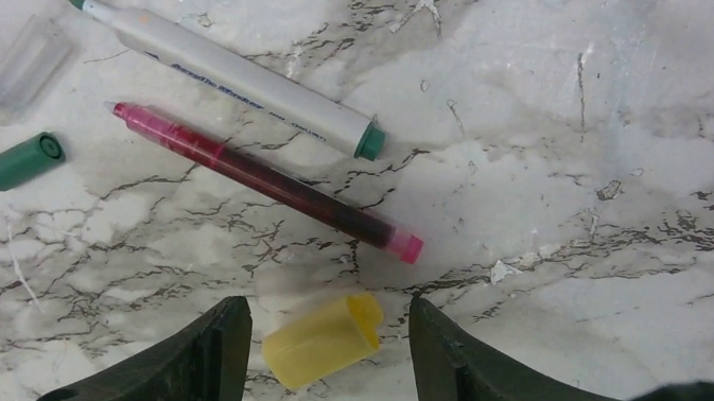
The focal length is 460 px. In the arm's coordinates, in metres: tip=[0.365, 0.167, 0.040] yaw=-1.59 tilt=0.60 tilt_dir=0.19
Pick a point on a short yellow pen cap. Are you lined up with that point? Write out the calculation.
Short yellow pen cap: at (320, 340)
Where the gripper would land if it went straight down: (340, 281)
Error right in the picture ≈ -0.005 m
Error up in the picture ≈ -0.017 m
Picture right, in the arm's axes = (cos(yaw), sin(yaw)) = (cos(-1.59), sin(-1.59)) = (-0.019, -1.000)
Picture up, in the arm's axes = (-sin(yaw), cos(yaw)) = (1.000, -0.019)
Move = error right × picture right + error up × picture up = -0.005 × (-0.019, -1.000) + (-0.017) × (1.000, -0.019) = (-0.017, 0.005) m
New position = tip + move = (0.365, 0.167) + (-0.017, 0.005) = (0.348, 0.172) m
Distance to move = √((-0.017)² + 0.005²) = 0.018 m
Lined up (within 0.02 m)? 0.018 < 0.02, so yes
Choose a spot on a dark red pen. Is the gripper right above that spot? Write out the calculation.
Dark red pen: at (262, 181)
Where the gripper would land if it went straight down: (340, 281)
Error right in the picture ≈ -0.024 m
Error up in the picture ≈ 0.038 m
Picture right, in the arm's axes = (cos(yaw), sin(yaw)) = (cos(-1.59), sin(-1.59)) = (-0.019, -1.000)
Picture up, in the arm's axes = (-sin(yaw), cos(yaw)) = (1.000, -0.019)
Move = error right × picture right + error up × picture up = -0.024 × (-0.019, -1.000) + 0.038 × (1.000, -0.019) = (0.038, 0.023) m
New position = tip + move = (0.365, 0.167) + (0.038, 0.023) = (0.403, 0.190) m
Distance to move = √(0.038² + 0.023²) = 0.044 m
Lined up (within 0.02 m)? 0.044 ≥ 0.02, so no
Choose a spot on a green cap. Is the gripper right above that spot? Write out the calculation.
Green cap: at (20, 162)
Where the gripper would land if it went straight down: (340, 281)
Error right in the picture ≈ -0.115 m
Error up in the picture ≈ 0.045 m
Picture right, in the arm's axes = (cos(yaw), sin(yaw)) = (cos(-1.59), sin(-1.59)) = (-0.019, -1.000)
Picture up, in the arm's axes = (-sin(yaw), cos(yaw)) = (1.000, -0.019)
Move = error right × picture right + error up × picture up = -0.115 × (-0.019, -1.000) + 0.045 × (1.000, -0.019) = (0.047, 0.114) m
New position = tip + move = (0.365, 0.167) + (0.047, 0.114) = (0.412, 0.281) m
Distance to move = √(0.047² + 0.114²) = 0.123 m
Lined up (within 0.02 m)? 0.123 ≥ 0.02, so no
